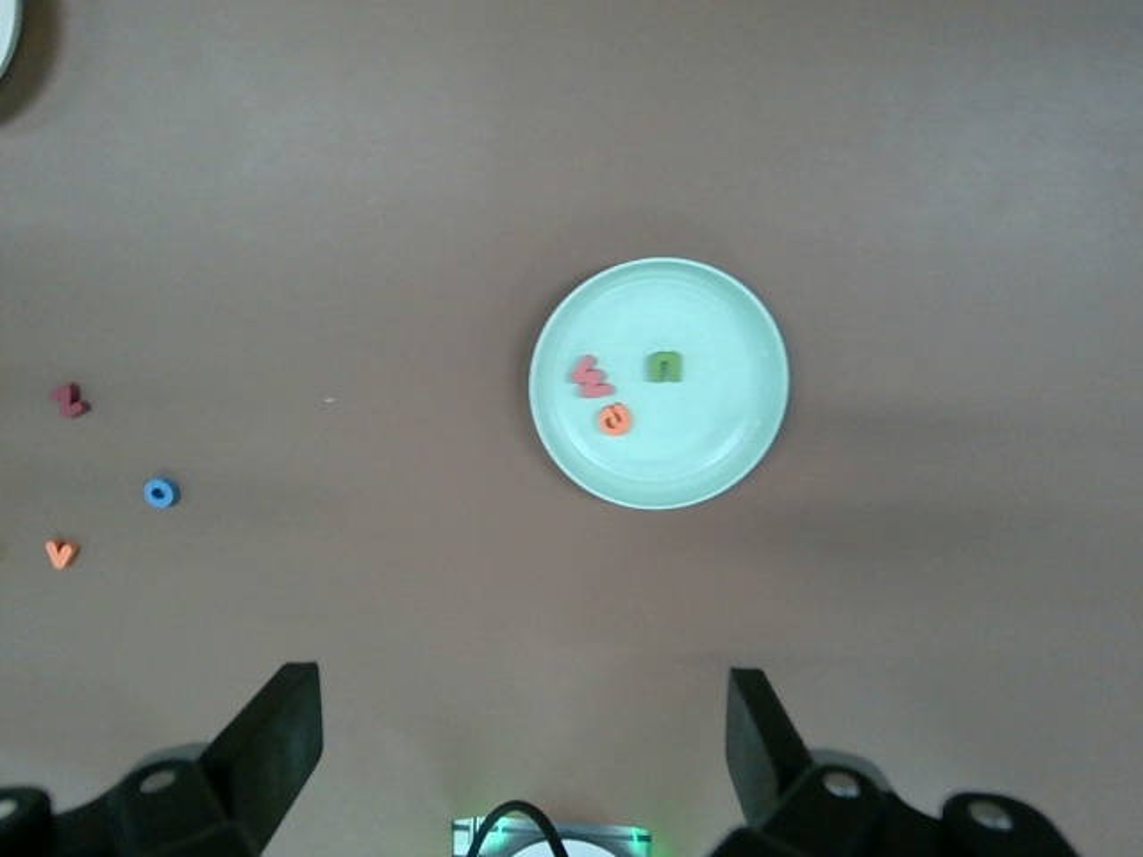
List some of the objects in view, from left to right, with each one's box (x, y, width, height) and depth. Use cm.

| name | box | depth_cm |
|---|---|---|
| turquoise plate | [529, 259, 260, 250] | 55.1 |
| orange letter | [598, 404, 34, 32] | 55.8 |
| green letter | [648, 352, 34, 30] | 54.7 |

